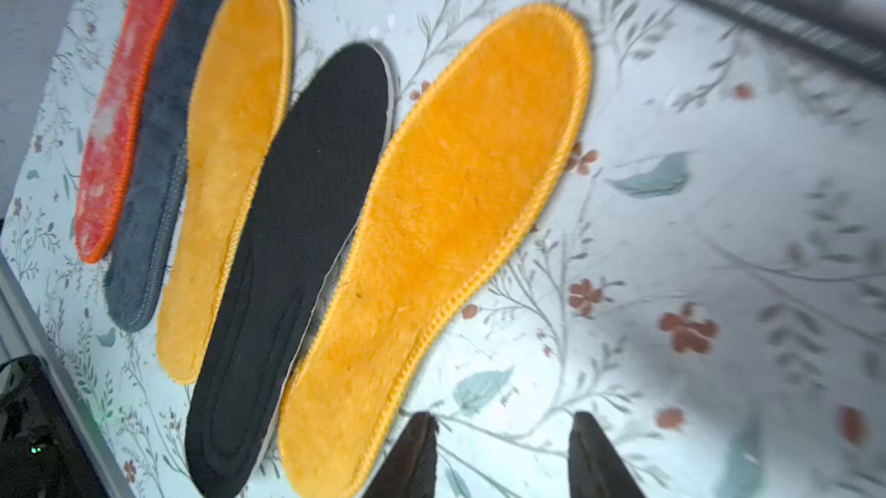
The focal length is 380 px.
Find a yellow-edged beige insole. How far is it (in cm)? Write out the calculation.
Location: (477, 152)
Endpoints: (282, 462), (570, 15)
Size in pixels = sqrt((570 - 282)**2 + (462 - 15)**2) = 532 px
Physical size ~ 24.0 cm
Distance = focal length * physical size / size in pixels = 380 * 24.0 / 532 = 17.1 cm
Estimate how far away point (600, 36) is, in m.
0.15
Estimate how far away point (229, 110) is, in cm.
23.4
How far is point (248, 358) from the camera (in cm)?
21.1
